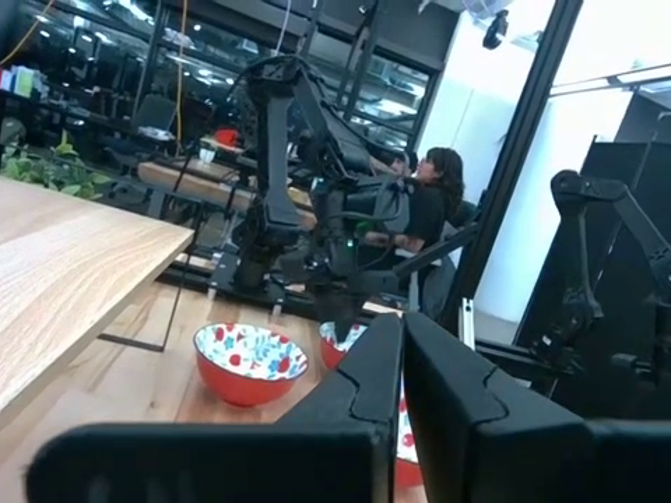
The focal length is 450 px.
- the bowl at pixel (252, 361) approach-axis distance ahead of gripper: 0.349 meters
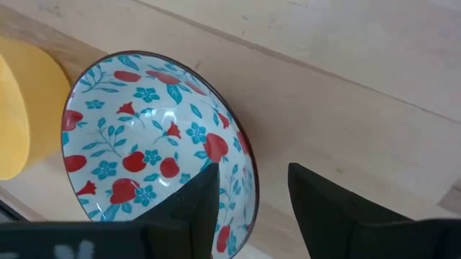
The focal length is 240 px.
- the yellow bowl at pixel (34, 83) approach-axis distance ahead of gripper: 0.070 meters
